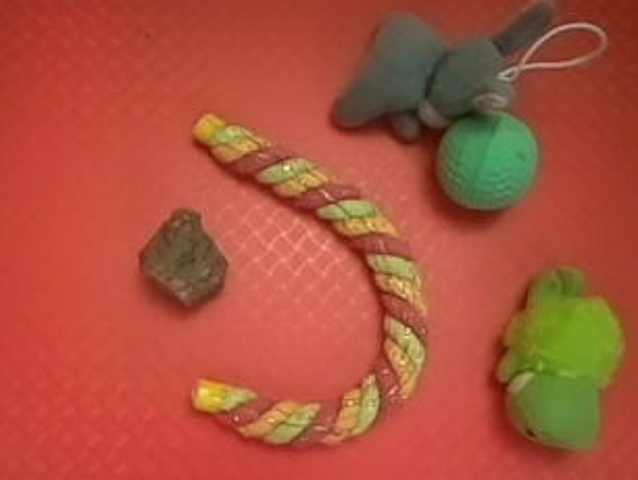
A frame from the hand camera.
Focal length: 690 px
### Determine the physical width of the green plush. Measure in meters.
0.045

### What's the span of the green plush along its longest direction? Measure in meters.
0.070

